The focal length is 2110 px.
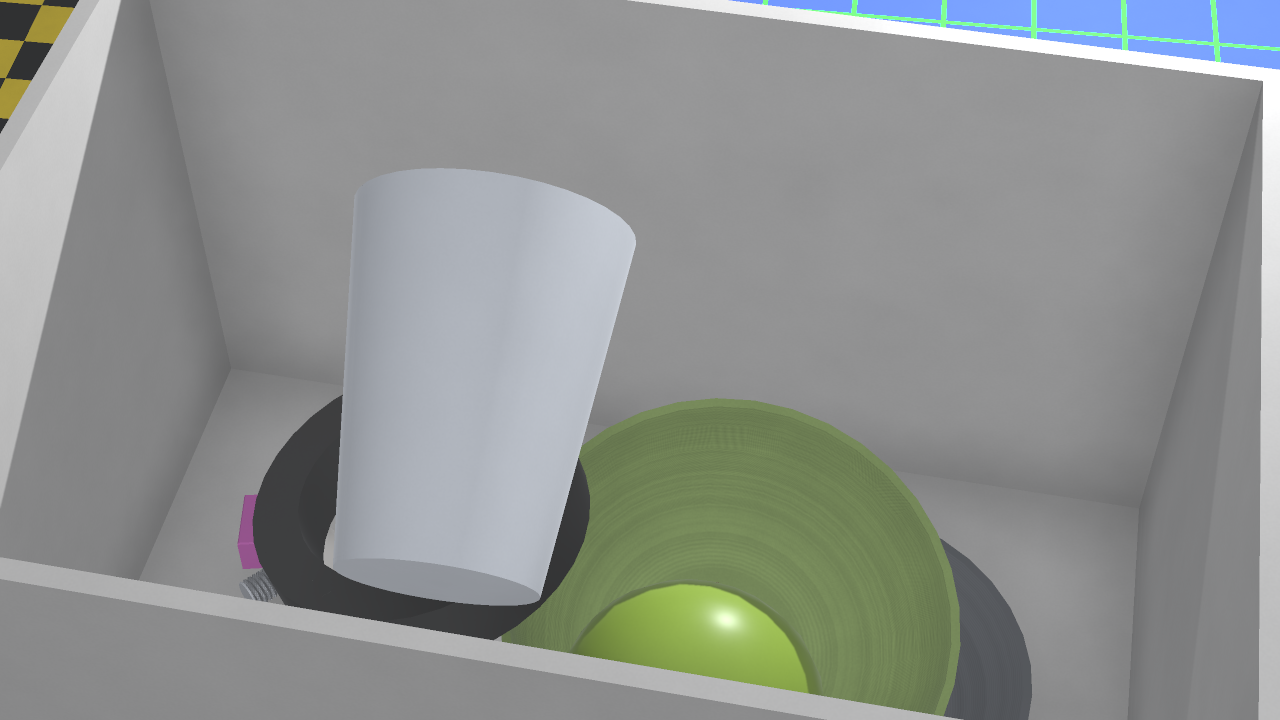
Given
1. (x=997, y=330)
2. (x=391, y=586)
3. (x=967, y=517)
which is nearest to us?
(x=391, y=586)

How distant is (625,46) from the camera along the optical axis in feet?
2.272

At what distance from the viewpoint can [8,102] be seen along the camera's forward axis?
198.5 cm

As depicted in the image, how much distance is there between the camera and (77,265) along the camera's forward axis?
692 millimetres

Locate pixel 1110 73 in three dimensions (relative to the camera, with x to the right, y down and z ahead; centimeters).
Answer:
(14.8, -9.0, 66.1)

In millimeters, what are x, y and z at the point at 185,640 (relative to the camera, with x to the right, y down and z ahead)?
(-115, 71, 532)

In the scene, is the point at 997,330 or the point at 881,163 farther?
the point at 997,330

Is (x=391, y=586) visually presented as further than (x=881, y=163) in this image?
No

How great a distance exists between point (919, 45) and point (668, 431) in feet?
0.511

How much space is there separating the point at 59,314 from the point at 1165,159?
1.188 ft

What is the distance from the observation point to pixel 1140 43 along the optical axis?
1002 mm

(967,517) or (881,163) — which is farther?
(967,517)

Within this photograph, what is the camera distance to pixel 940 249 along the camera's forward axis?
73.3 cm

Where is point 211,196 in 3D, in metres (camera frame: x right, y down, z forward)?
(-0.160, -0.061, 0.787)

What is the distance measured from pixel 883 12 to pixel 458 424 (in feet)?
1.628

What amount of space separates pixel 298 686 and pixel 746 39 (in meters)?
0.265

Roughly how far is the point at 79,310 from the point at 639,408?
0.230 meters

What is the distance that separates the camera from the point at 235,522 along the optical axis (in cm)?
81.0

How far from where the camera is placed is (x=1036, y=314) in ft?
2.450

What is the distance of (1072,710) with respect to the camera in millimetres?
754

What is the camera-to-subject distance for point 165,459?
0.802m

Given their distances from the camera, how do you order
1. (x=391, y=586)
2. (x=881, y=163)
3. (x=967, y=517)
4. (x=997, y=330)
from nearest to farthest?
(x=391, y=586) → (x=881, y=163) → (x=997, y=330) → (x=967, y=517)

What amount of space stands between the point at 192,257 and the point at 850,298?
249 mm
